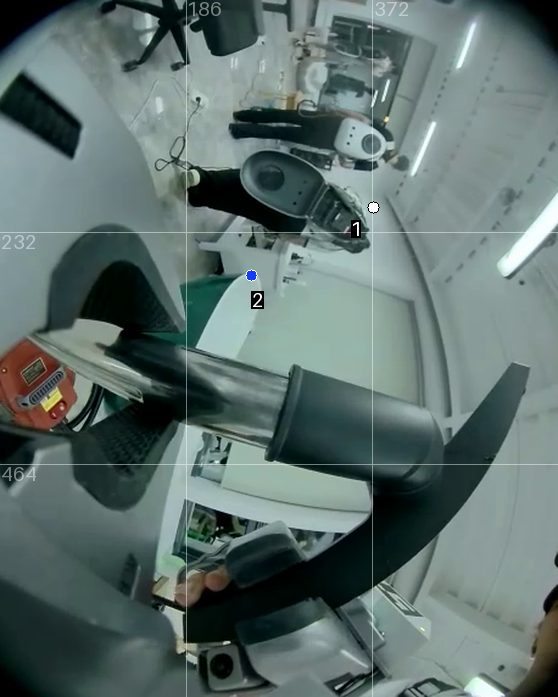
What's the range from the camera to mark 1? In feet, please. 11.0
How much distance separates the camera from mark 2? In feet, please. 3.5
